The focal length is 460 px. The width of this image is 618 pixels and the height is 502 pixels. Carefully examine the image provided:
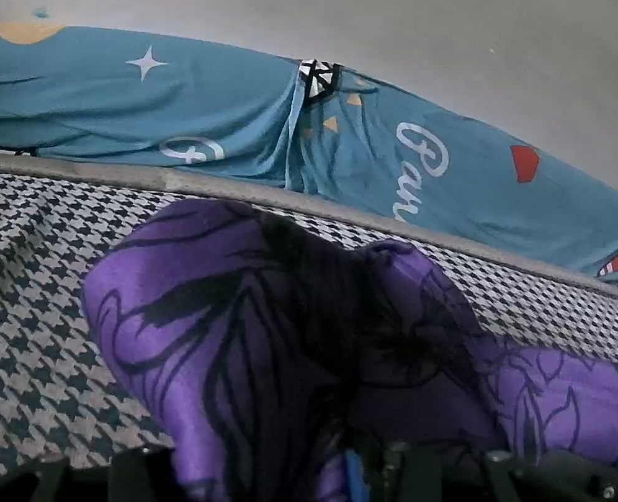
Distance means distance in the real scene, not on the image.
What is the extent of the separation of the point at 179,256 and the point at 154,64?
46.4 centimetres

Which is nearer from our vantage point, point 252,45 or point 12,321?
point 12,321

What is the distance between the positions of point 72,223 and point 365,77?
40.6 centimetres

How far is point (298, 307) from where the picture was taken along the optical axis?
0.444 feet

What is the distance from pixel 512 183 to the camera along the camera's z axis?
0.627 m

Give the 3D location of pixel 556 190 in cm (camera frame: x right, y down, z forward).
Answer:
(38.4, -10.5, 64.8)

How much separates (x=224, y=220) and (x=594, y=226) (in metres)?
0.740

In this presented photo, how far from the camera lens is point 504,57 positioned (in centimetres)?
63.9

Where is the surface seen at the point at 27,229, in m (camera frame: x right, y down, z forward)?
(-0.244, -0.026, 0.354)

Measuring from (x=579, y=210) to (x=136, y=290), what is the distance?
73.9 centimetres

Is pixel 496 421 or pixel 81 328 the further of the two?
pixel 81 328

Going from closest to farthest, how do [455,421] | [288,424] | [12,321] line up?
1. [288,424]
2. [455,421]
3. [12,321]

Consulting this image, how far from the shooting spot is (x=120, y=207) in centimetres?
43.9

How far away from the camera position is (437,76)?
0.639 metres

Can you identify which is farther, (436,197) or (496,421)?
(436,197)

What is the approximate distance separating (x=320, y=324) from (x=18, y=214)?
36.2cm

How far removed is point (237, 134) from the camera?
0.534m

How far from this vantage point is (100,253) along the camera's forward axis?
36.4 centimetres

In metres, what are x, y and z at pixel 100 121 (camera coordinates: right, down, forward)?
(-0.242, -0.160, 0.497)

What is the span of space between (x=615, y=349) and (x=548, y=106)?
16.02 inches

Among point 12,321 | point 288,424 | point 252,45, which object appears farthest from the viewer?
point 252,45

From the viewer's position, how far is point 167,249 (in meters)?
0.127

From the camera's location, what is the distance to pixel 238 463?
0.095m
